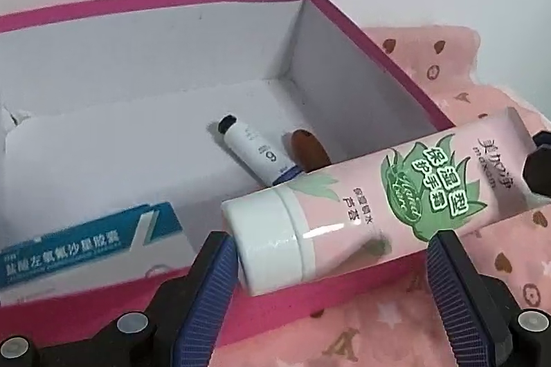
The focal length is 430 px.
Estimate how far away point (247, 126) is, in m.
0.332
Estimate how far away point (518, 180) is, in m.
0.156
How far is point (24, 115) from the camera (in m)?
0.297
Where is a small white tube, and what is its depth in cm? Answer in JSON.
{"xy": [264, 160], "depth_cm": 31.6}
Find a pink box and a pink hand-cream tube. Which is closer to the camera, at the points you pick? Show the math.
Pink box: pixel (84, 110), depth ≈ 32.8 cm
Pink hand-cream tube: pixel (368, 210), depth ≈ 13.0 cm
Depths: 13.0 < 32.8
Closer to the camera: pink hand-cream tube
